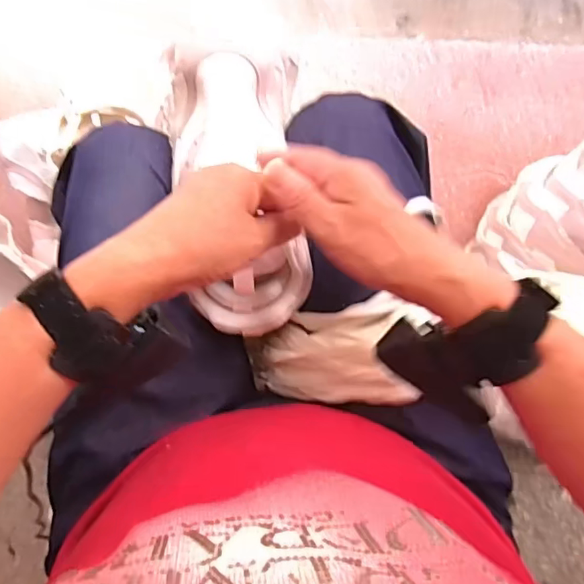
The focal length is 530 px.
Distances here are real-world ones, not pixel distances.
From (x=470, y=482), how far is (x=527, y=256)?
0.419m

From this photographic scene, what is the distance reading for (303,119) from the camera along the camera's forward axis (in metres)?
0.440

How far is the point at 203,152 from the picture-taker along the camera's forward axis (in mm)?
395

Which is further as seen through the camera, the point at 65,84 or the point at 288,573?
the point at 65,84

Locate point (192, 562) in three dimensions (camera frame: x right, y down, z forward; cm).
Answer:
(-3.4, 9.1, 18.6)

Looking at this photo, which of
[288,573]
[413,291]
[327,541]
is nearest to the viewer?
[288,573]

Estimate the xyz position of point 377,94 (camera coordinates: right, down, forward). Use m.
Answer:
(0.134, -0.313, 0.838)

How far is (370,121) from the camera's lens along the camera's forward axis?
1.392ft

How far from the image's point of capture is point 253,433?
0.376 m

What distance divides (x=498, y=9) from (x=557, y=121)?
203mm

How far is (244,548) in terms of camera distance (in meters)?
0.198

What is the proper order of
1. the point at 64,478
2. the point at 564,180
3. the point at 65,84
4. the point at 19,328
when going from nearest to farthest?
the point at 19,328, the point at 64,478, the point at 564,180, the point at 65,84

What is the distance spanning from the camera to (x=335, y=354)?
40.4 centimetres

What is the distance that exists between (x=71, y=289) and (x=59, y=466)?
22.9 cm

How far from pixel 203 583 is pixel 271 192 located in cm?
20.0

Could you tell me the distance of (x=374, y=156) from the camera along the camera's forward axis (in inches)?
16.42

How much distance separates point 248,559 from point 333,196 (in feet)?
0.597

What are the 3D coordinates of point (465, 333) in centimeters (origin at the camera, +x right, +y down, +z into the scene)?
(8.9, 2.1, 28.8)

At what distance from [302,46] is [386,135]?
478 mm

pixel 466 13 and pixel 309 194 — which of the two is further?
pixel 466 13

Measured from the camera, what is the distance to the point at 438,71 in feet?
2.746

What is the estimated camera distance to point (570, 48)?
85.3cm

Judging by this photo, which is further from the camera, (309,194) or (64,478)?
(64,478)
